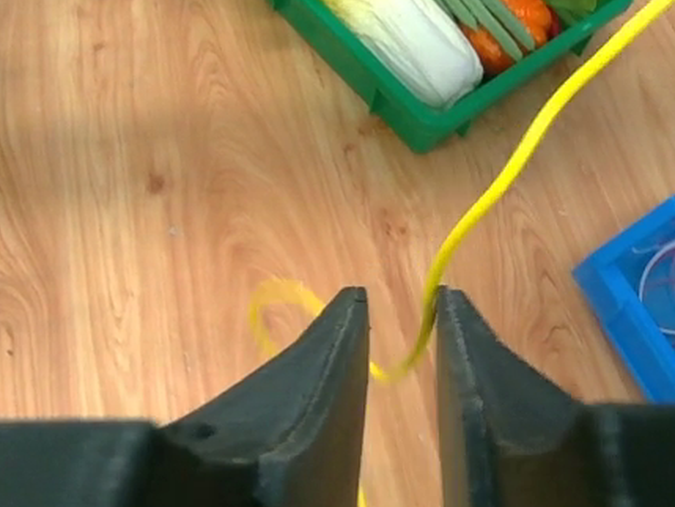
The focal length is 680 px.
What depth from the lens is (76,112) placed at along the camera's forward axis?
1.664ft

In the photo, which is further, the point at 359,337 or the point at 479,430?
the point at 359,337

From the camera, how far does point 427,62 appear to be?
0.472m

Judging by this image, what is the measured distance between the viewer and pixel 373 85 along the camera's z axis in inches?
19.74

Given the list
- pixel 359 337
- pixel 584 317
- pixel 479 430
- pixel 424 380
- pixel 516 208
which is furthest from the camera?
pixel 516 208

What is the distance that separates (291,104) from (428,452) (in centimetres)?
27.8

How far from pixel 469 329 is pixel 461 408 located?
0.102 feet

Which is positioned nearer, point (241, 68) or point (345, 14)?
point (345, 14)

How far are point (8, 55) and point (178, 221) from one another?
0.190 m

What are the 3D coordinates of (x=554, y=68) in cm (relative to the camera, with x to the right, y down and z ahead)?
(19.2, -16.3, 57.3)

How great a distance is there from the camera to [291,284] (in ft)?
1.535

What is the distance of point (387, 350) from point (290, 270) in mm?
87

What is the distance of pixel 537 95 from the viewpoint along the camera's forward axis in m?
0.559

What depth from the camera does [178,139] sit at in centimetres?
50.7

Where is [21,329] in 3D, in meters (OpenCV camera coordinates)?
(-0.194, 0.047, 0.438)

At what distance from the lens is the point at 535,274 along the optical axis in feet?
1.602

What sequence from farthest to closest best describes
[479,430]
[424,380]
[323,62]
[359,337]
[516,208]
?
[323,62], [516,208], [424,380], [359,337], [479,430]

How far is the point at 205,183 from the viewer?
0.493 metres

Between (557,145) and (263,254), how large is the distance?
25.6 cm

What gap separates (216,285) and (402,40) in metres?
0.215

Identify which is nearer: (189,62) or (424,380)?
(424,380)

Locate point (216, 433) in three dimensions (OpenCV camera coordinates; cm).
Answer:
(-1.3, 1.9, 7.5)

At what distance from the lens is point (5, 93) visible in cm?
50.8
